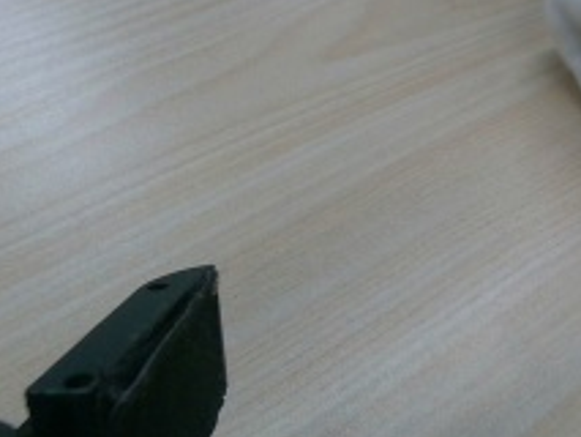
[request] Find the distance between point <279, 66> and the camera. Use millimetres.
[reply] 205 millimetres.
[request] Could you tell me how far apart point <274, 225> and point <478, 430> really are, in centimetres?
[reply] 7 centimetres.
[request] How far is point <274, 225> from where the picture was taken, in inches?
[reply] 6 inches.
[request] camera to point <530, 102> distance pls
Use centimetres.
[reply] 19 centimetres.
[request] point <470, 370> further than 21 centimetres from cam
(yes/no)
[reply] No.
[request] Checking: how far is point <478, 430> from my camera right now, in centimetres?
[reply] 12 centimetres.
